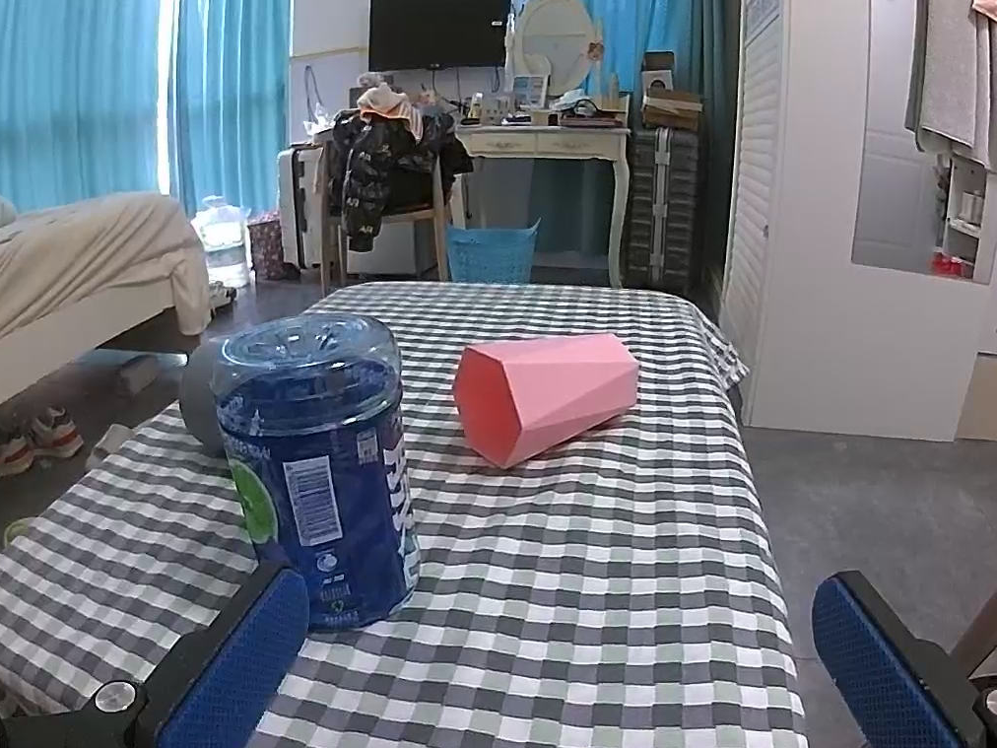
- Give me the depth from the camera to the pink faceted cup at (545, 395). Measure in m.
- about 0.318 metres
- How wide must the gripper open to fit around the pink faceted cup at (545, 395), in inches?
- about 2.4 inches
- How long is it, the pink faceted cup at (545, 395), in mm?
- about 107 millimetres
